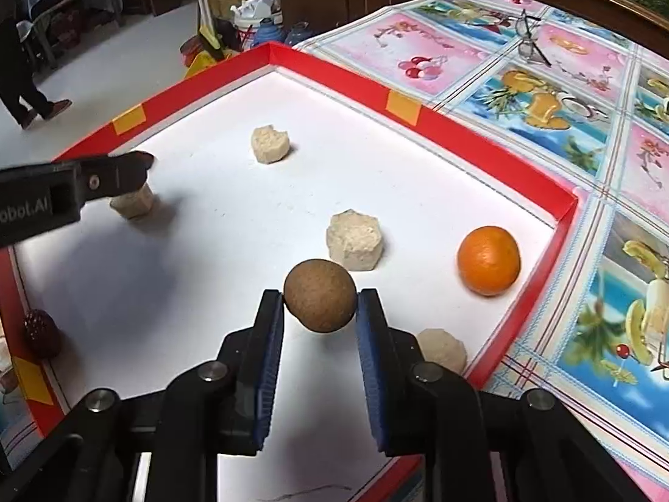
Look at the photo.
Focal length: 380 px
If you read the photo like a line of Hebrew text, does the dark fruit at pixel (45, 340) come after or before the middle?

after

With only rightward moves allowed in the camera's view, which of the dark fruit at pixel (45, 340) or the round brown fruit at pixel (319, 288) should be moved to close the gap between them?

the dark fruit

